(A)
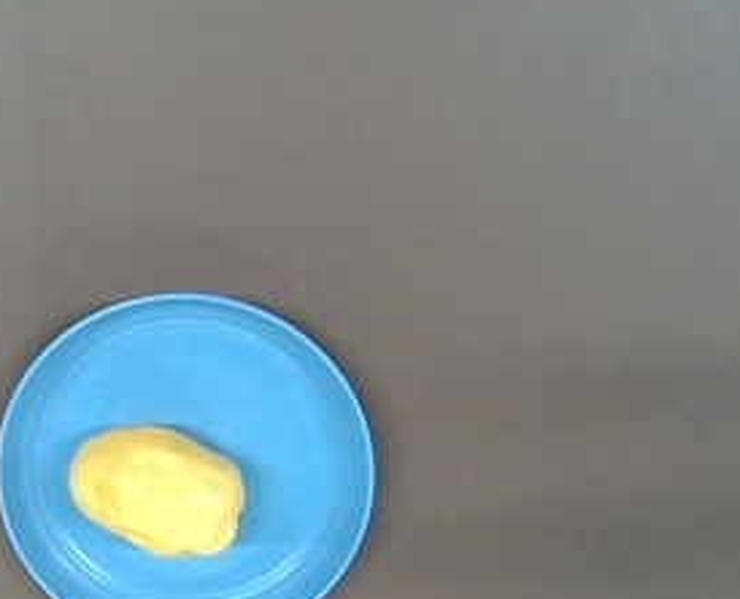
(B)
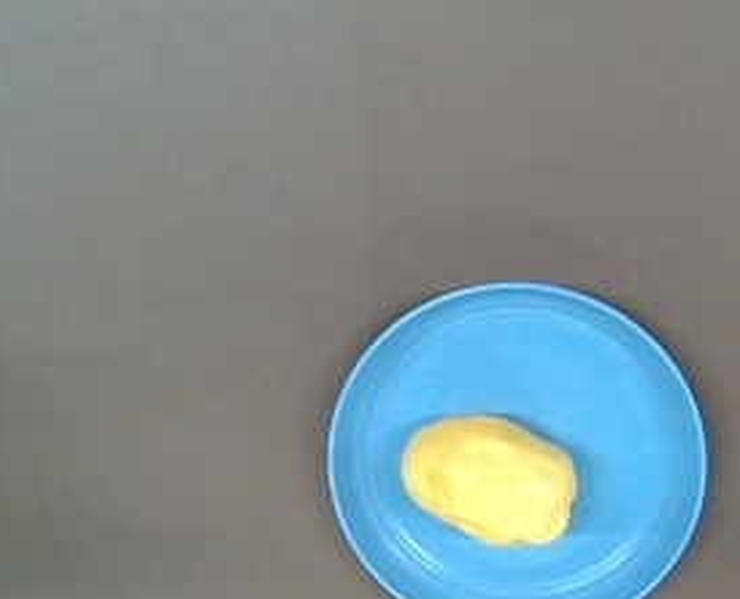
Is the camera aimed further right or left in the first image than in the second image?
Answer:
Right.
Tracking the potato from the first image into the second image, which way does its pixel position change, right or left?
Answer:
Right.
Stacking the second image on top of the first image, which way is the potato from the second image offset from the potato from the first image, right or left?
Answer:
Right.
